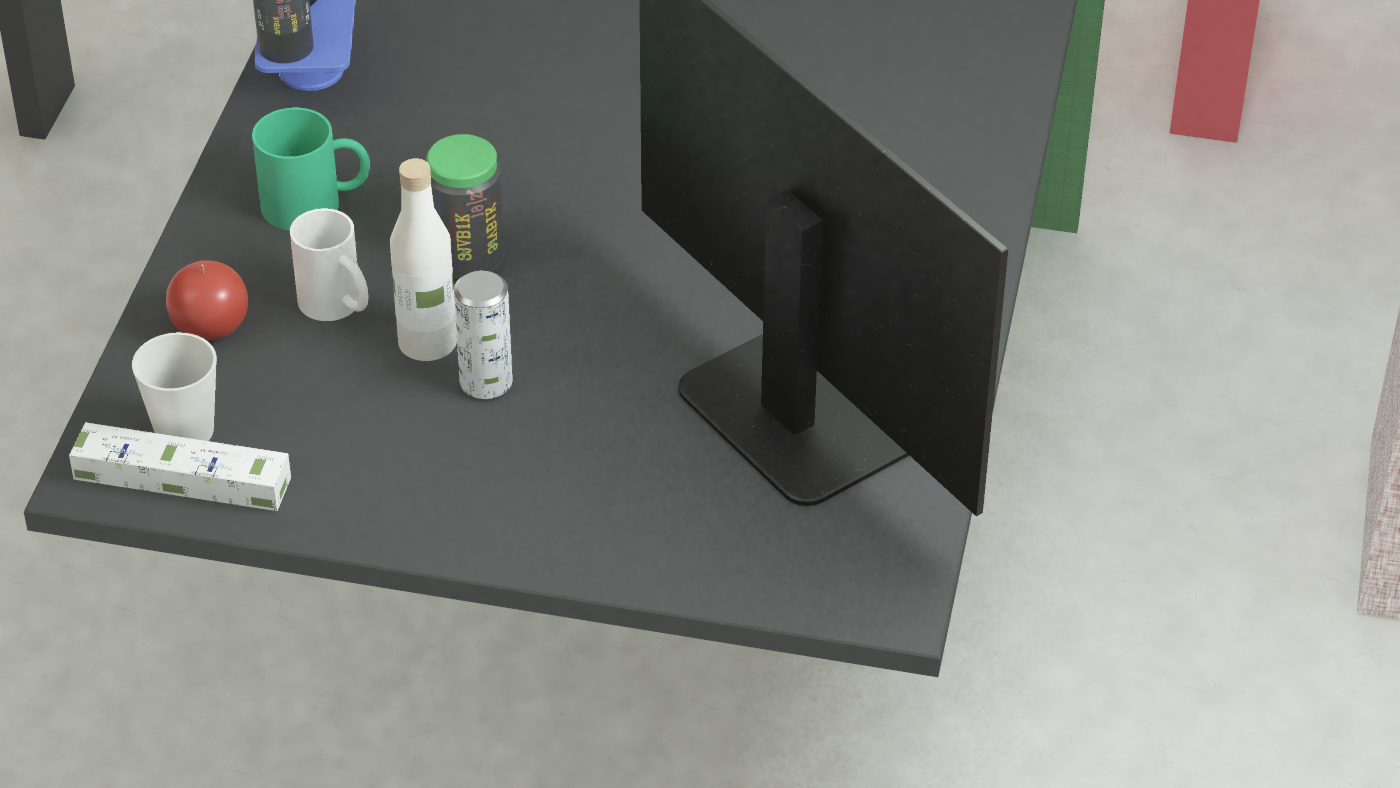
A straight line from the bottle at (422, 270) to the spot at (121, 302) would be 4.5 feet long.
As the crow flies, the monitor at (817, 269) to the mug at (299, 164) is 2.0 feet.
The range from the camera to the cup at (178, 384) is 10.5 feet.
Seen from the camera, the spot at (516, 302) lies at a depth of 11.0 feet.
